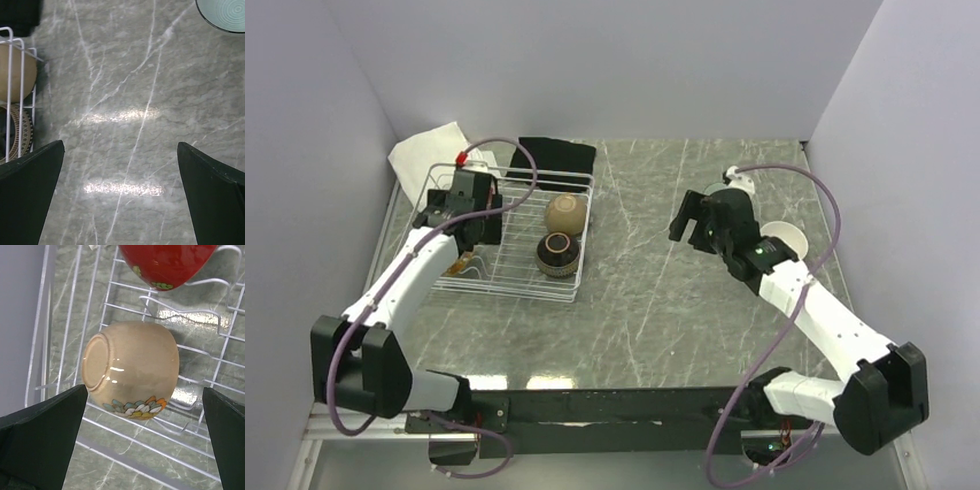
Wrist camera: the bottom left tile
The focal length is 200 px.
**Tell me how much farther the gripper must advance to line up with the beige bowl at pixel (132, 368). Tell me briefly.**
3.3 centimetres more.

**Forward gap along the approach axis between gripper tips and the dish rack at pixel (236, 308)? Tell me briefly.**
Approximately 13.5 centimetres.

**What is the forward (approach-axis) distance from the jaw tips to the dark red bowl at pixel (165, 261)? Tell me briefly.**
10.2 centimetres forward.

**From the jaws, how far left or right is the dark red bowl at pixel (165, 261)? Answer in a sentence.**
My estimate is 1.6 centimetres right.

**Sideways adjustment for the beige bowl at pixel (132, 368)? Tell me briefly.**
Best guess: 1.2 centimetres left.

